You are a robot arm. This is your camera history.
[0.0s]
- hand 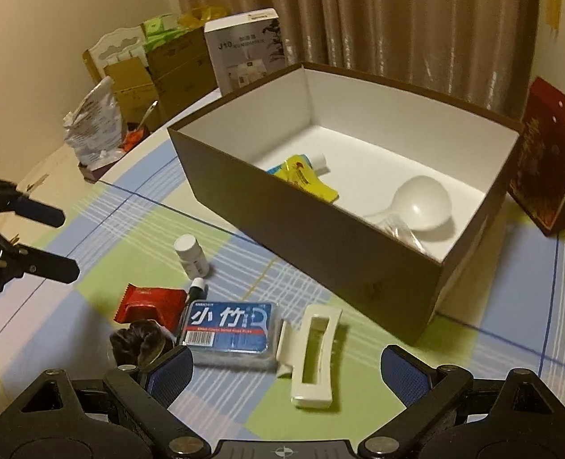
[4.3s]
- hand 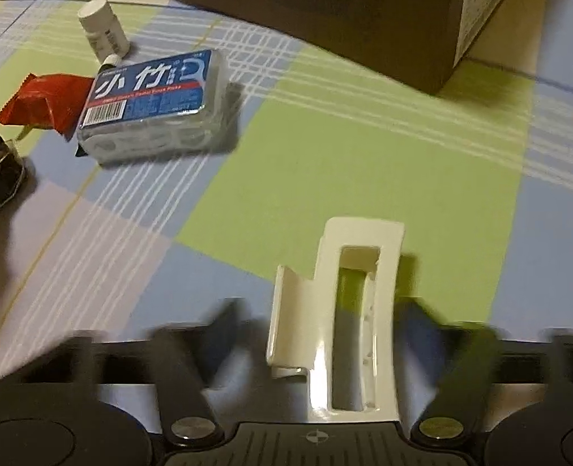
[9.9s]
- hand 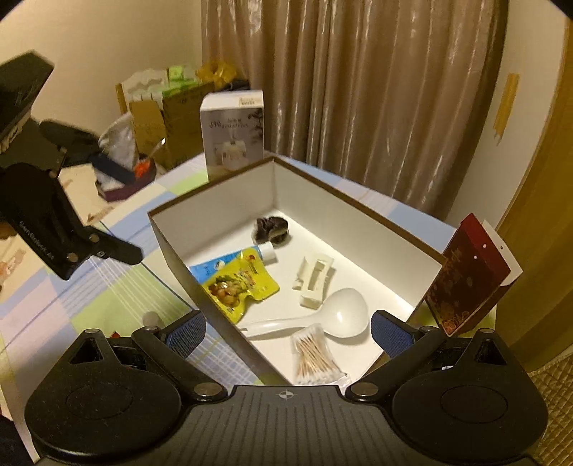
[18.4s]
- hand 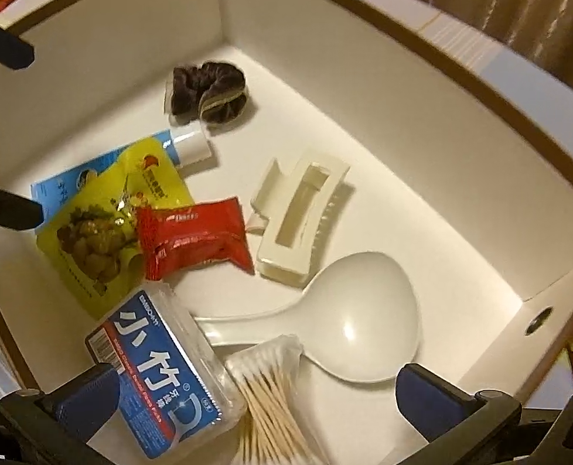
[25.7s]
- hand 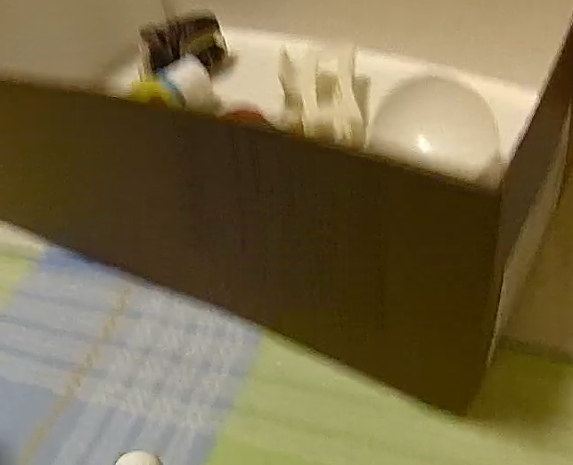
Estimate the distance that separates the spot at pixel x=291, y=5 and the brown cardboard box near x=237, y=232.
I get 27.1 cm.
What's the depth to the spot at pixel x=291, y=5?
About 46.3 cm.
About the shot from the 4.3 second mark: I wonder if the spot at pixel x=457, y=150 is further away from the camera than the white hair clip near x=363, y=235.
Yep
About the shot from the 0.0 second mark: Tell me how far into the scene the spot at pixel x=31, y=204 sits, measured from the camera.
24.4 cm or so.
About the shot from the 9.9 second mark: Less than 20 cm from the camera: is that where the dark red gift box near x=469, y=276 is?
Nope
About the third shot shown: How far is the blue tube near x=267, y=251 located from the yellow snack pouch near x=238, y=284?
Estimated: 7.4 cm.
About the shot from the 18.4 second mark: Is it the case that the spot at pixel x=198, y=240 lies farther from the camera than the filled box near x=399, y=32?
Yep
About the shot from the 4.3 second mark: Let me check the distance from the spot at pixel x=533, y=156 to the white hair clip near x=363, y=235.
Roughly 12.1 cm in a straight line.
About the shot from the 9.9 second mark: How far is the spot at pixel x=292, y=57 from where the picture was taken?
It's roughly 122.7 cm from the lens.
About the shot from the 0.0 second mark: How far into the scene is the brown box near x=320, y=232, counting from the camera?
Maybe 26.4 cm.
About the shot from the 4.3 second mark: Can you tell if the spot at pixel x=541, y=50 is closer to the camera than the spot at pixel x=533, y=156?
Nope
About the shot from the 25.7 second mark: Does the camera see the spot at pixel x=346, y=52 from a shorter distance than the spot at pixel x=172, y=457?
Nope
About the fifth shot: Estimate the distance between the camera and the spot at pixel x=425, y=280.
The camera is 20.8 cm from the spot at pixel x=425, y=280.
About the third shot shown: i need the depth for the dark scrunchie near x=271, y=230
Roughly 45.3 cm from the viewpoint.
